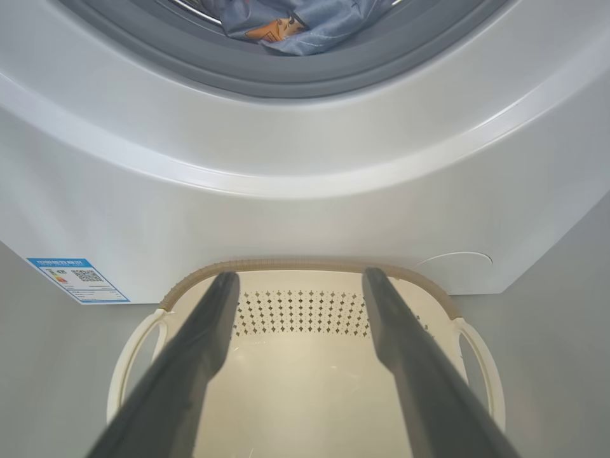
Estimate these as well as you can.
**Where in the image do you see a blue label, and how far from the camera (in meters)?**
(76, 280), 0.350 metres

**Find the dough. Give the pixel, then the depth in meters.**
No dough in this image.

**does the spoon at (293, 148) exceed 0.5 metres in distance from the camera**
Spoon not visible.

